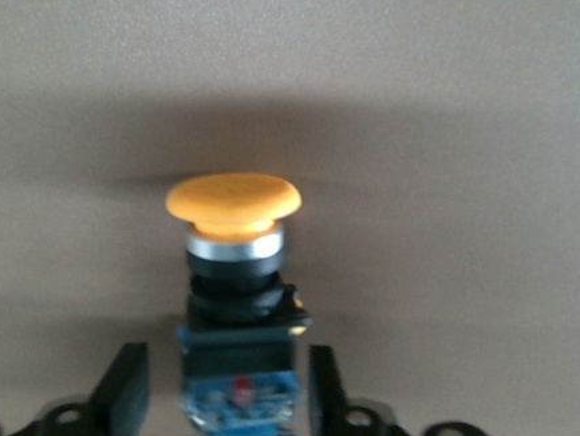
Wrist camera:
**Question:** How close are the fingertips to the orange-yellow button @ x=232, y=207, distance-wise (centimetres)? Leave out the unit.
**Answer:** 5.6

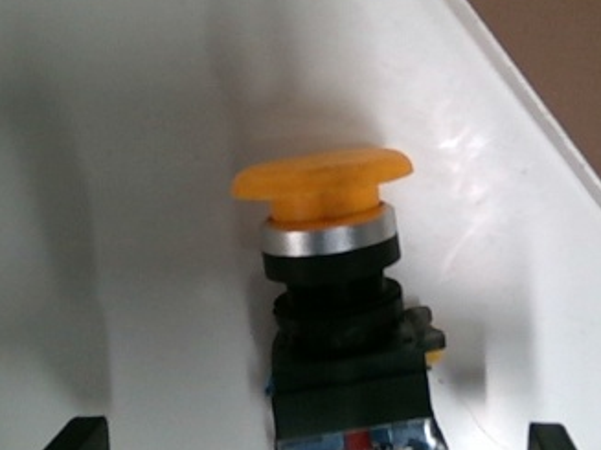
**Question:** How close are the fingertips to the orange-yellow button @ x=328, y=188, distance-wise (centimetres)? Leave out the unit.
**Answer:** 6.0

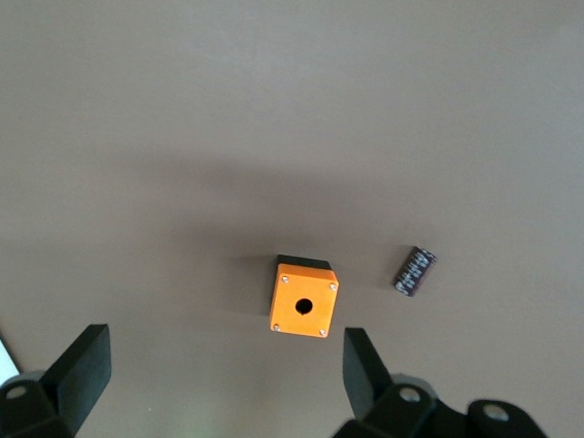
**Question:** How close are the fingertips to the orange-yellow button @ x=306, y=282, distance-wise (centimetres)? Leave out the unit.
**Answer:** 32.8

